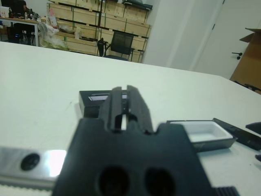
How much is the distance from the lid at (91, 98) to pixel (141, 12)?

Roughly 305.4 cm in a straight line.

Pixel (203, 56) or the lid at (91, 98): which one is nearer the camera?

The lid at (91, 98) is closer to the camera.

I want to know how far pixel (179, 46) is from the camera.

Somewhere near 266.7 cm.

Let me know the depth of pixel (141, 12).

It's 258.2 cm away.

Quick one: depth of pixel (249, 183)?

The camera is 14.3 cm from pixel (249, 183).

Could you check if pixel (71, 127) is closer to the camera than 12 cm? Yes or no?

No.

